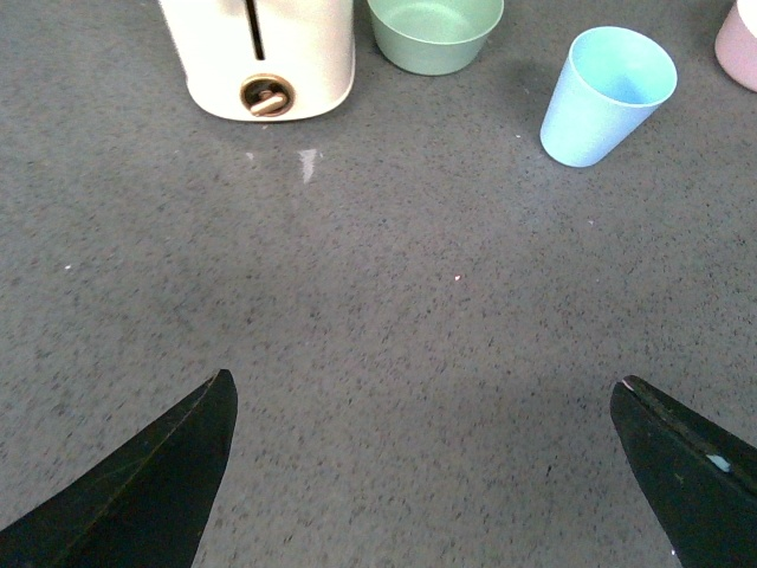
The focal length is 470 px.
* **move to the toaster at 261,59 in tool frame:** 0.087 m to the left, 0.046 m up, 0.275 m forward
